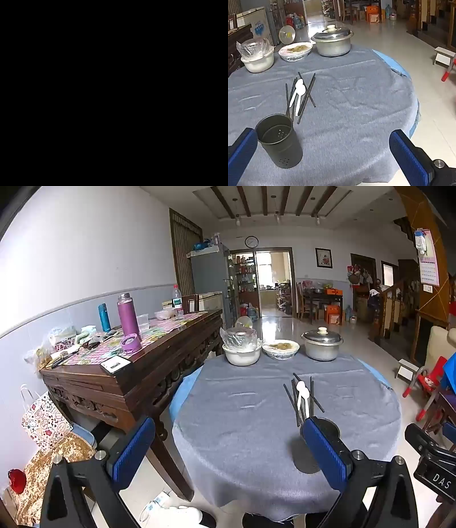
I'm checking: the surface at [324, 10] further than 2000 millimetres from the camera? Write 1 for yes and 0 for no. 1
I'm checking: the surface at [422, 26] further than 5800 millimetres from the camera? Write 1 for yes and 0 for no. 0
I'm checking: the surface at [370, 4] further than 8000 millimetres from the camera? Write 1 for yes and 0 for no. 0
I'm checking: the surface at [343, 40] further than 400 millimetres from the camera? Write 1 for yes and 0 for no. 1
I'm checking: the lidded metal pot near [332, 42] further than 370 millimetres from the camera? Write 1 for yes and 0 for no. 1
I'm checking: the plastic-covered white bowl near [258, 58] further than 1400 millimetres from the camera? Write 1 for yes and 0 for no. 0
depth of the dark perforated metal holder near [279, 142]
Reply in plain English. The camera is 260 millimetres from the dark perforated metal holder near [279, 142].
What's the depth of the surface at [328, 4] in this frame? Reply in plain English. Roughly 4567 millimetres from the viewpoint.
